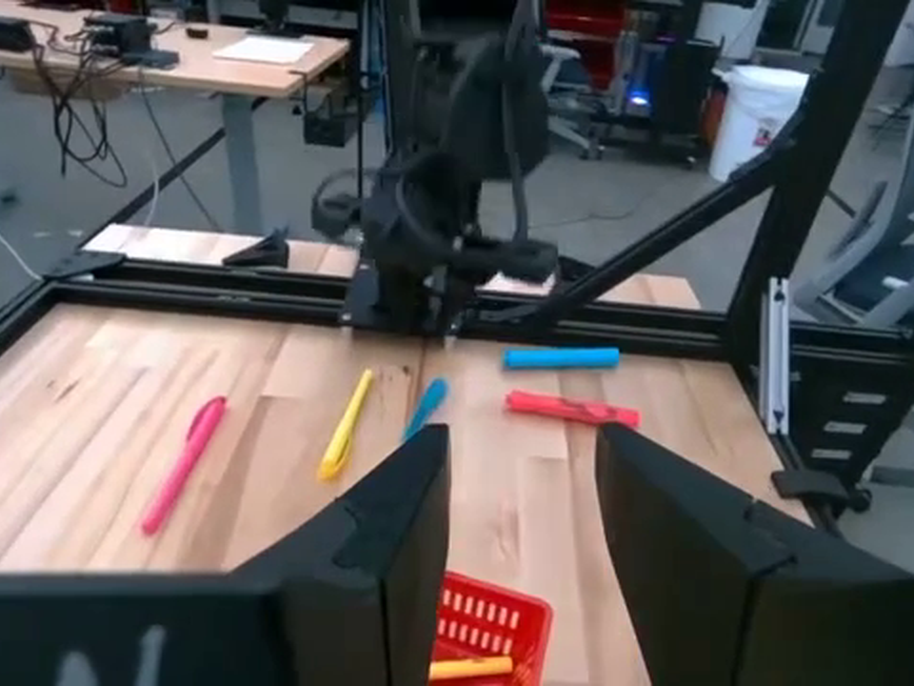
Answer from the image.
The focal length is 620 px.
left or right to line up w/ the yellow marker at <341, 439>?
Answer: Left.
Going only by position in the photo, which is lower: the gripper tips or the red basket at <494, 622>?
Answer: The red basket at <494, 622>.
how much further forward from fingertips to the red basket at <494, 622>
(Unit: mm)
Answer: 194 mm.
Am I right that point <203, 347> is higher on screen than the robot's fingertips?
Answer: Yes.
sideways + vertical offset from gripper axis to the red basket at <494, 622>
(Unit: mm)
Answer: Right 3 mm, then down 225 mm.
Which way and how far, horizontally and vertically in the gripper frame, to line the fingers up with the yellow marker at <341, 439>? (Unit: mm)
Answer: Left 119 mm, then down 191 mm.
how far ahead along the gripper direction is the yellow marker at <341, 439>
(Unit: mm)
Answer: 359 mm.
